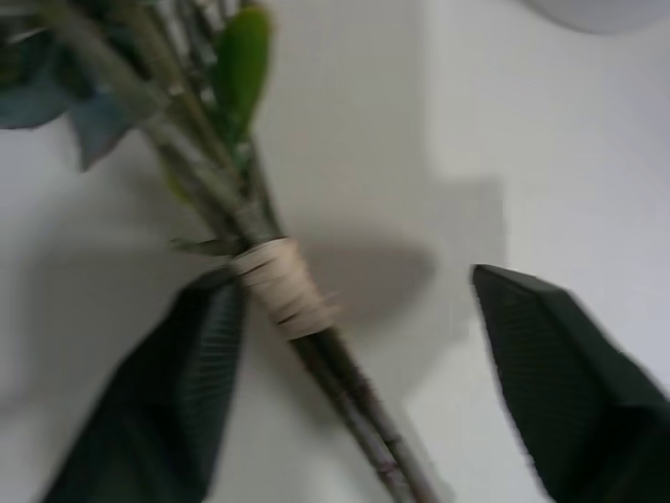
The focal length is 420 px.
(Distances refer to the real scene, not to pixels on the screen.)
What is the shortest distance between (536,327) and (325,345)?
0.141 ft

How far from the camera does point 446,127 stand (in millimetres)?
118

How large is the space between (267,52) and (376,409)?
0.267ft

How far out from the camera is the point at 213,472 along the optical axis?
7.1 centimetres

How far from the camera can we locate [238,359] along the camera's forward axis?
0.09 m

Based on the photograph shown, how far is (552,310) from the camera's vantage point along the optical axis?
72 mm

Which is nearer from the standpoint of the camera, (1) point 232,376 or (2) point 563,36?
(1) point 232,376

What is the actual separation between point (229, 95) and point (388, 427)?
0.08 meters

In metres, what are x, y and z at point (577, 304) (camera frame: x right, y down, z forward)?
(0.043, 0.009, 0.073)

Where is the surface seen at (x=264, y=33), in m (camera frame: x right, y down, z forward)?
(-0.015, -0.046, 0.086)

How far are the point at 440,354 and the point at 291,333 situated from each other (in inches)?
1.65

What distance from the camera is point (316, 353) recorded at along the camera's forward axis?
92 millimetres

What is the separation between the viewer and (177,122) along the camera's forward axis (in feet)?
0.27

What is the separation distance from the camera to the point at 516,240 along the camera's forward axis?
4.62 inches

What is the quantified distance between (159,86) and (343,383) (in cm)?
7.3

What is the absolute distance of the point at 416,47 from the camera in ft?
0.39

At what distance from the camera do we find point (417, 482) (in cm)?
9.2

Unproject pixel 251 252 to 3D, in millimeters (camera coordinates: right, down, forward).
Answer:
(-17, 0, 87)

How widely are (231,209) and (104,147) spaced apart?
39 millimetres

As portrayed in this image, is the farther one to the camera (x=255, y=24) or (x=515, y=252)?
(x=515, y=252)

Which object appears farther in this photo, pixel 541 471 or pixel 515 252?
pixel 515 252
